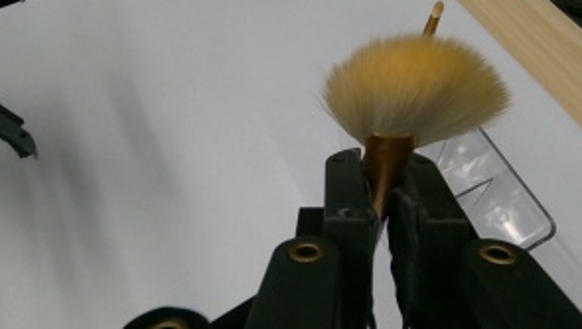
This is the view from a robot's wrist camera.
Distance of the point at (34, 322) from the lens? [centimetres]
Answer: 31.9 cm or so.
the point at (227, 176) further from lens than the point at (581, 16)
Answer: No
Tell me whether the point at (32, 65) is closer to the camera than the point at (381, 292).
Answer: No
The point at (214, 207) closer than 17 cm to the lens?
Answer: No
